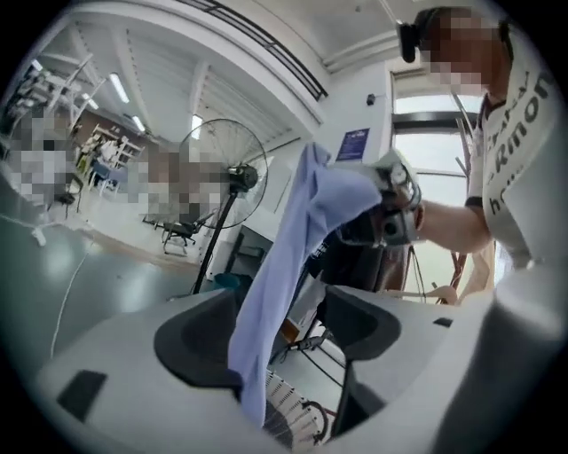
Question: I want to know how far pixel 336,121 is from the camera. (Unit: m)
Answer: roughly 1.50 m

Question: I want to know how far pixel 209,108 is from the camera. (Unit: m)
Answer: roughly 2.09 m

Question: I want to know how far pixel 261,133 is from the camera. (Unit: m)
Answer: roughly 2.56 m

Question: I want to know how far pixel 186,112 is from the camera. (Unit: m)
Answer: roughly 2.08 m

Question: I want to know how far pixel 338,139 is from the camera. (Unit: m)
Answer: roughly 1.35 m

